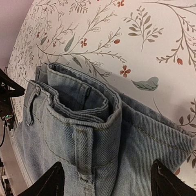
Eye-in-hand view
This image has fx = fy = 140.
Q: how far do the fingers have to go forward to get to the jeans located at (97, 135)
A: 14 mm
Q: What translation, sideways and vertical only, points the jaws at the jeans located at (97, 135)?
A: left: 7 mm, up: 21 mm
